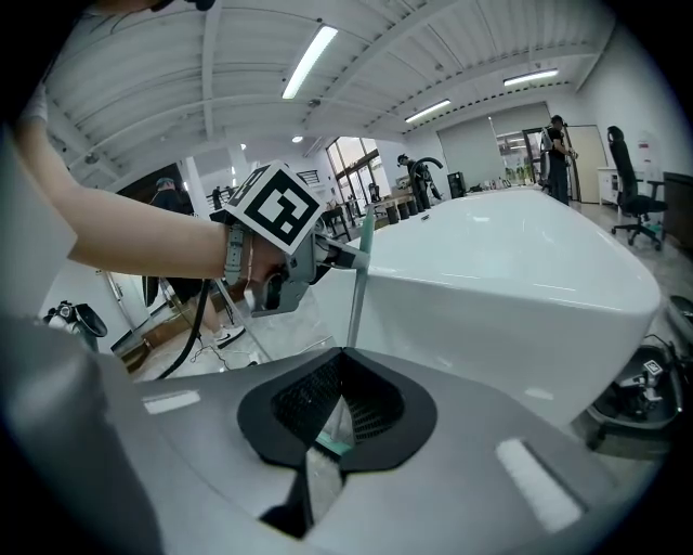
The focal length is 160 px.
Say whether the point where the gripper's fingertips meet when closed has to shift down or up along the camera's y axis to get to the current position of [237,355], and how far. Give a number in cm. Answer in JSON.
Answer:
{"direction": "down", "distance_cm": 53.9}

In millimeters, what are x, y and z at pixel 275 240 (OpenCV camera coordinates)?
(-67, -34, 145)

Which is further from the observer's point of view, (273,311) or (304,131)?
(304,131)

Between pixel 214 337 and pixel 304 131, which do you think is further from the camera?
pixel 304 131

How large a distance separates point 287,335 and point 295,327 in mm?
86

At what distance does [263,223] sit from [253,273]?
0.080m

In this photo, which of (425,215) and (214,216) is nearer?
(425,215)

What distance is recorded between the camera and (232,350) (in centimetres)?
108.2

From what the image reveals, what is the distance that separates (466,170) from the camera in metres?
3.555

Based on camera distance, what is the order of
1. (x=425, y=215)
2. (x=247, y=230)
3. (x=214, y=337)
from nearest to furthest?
(x=247, y=230) → (x=425, y=215) → (x=214, y=337)

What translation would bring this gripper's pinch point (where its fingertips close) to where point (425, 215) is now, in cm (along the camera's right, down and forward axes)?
(41.4, -36.6, 66.2)

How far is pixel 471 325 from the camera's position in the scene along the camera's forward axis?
169mm

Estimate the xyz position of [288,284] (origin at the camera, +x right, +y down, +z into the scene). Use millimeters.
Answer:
(-70, 11, 191)

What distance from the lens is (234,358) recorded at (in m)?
0.983

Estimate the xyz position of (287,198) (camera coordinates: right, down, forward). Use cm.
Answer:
(-5.7, -7.4, 14.3)

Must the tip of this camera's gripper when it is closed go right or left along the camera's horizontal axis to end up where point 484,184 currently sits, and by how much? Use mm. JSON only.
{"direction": "right", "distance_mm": 3873}

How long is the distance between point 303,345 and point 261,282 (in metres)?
0.884

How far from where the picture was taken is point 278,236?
0.481 ft

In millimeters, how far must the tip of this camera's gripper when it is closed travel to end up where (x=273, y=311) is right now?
124

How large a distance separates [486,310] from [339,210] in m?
2.920

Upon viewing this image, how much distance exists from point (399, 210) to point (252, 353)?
1.275m

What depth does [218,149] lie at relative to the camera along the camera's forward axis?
1813mm

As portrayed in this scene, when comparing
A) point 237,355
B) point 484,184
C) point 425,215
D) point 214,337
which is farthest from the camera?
point 484,184

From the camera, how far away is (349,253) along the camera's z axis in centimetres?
22.9

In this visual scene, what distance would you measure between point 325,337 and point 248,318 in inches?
44.52

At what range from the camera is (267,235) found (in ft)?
0.463

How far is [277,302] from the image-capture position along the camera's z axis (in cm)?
19.5
